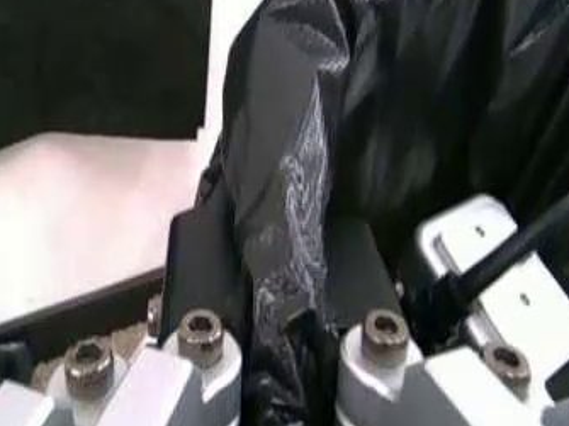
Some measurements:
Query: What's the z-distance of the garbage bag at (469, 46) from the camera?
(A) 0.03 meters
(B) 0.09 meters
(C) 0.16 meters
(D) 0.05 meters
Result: (C)
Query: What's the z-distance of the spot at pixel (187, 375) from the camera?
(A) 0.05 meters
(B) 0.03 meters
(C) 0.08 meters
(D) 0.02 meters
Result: (C)
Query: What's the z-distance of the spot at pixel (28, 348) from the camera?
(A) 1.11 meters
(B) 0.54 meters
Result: (B)
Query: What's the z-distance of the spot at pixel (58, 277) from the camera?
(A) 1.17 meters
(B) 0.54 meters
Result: (B)
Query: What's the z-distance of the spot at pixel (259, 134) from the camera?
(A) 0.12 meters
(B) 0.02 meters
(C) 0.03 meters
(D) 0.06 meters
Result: (A)
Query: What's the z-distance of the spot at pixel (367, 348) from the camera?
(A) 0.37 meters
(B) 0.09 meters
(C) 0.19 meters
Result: (B)
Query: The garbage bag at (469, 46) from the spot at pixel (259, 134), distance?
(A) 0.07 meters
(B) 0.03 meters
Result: (A)
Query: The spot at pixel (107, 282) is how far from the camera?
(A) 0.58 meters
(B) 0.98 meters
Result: (A)
